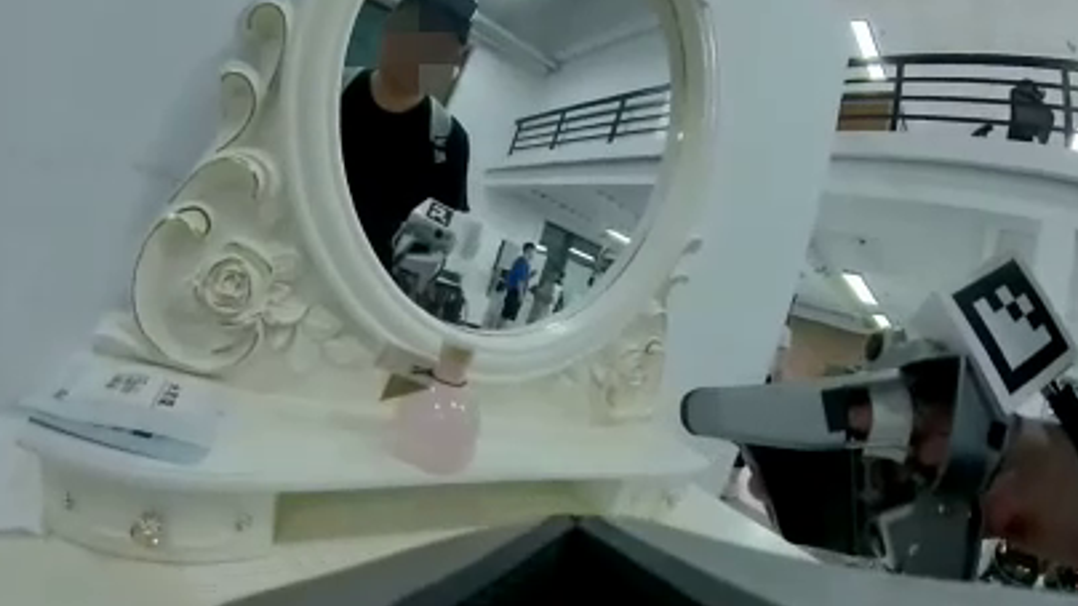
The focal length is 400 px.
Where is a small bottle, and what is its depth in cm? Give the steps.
Location: (430, 433)
Edge pixels: (396, 411), (478, 411)
Size in pixels = 478 - 396 = 82 px
Physical size ≈ 7.0 cm
Depth = focal length × physical size / size in pixels = 400 × 7.0 / 82 = 34.1 cm
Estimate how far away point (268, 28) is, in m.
0.23
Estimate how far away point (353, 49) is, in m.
0.29
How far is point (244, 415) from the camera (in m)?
0.27
